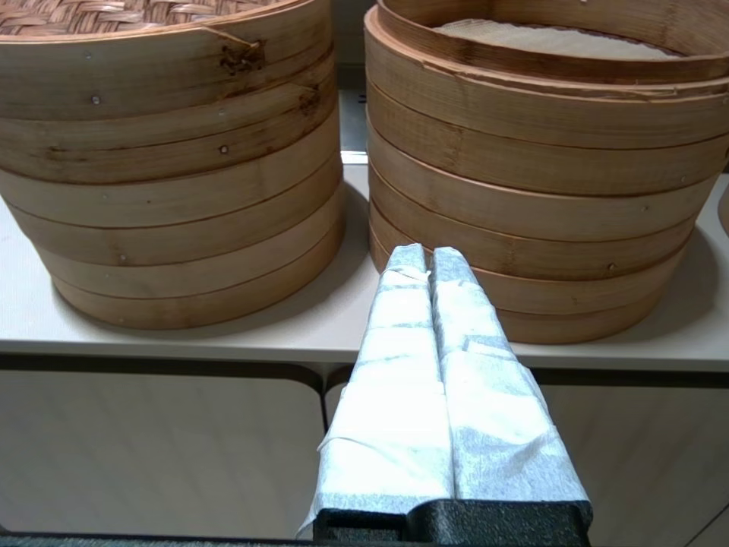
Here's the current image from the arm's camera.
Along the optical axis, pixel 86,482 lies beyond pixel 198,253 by 0.18 meters.
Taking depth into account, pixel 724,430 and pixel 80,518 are 0.68 meters apart.
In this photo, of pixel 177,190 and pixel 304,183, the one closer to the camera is pixel 177,190.
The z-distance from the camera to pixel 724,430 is 0.40 meters.
